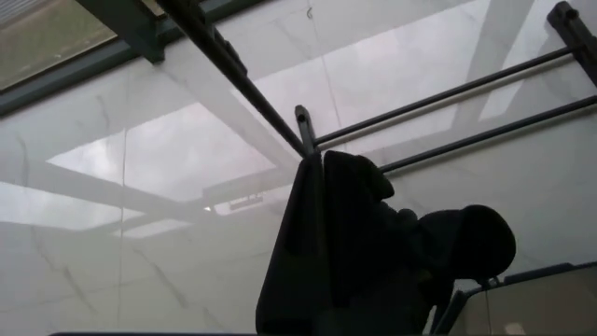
3D dist the surface at <196, 123> to the surface at <245, 271>: 18 in
depth at the surface at <405, 46>: 31 in
farthest of the surface at <196, 123> and the surface at <245, 271>: the surface at <196, 123>
the surface at <405, 46> / the surface at <40, 111> distance: 51 in
estimated depth of the surface at <356, 45>: 33 in
the surface at <40, 111> distance from viewpoint: 44 in
deeper of the surface at <552, 110> and the surface at <20, 30>: the surface at <20, 30>
